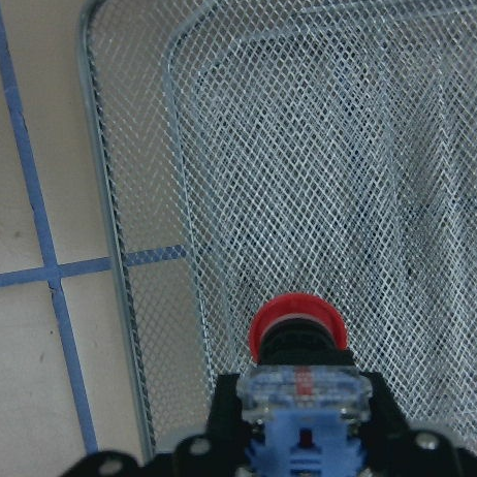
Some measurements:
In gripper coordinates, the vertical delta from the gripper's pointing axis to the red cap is 0.024 m up.
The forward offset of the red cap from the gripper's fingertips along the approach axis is 0.040 m.
